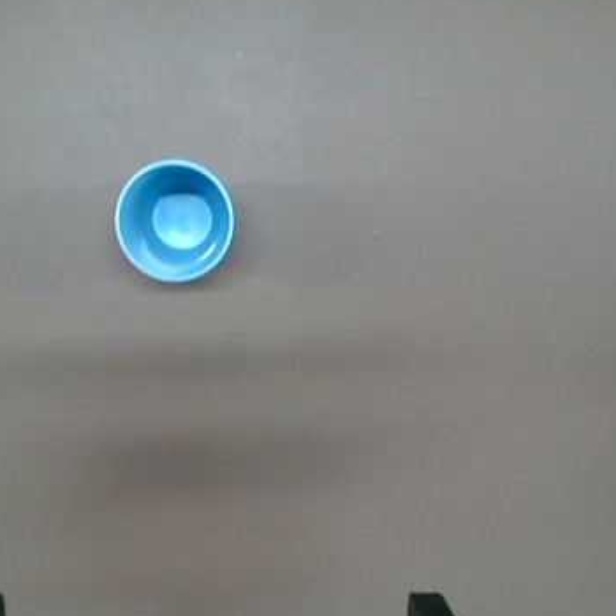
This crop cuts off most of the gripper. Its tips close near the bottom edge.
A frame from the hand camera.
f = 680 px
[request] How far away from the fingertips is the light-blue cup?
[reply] 39.7 centimeters.
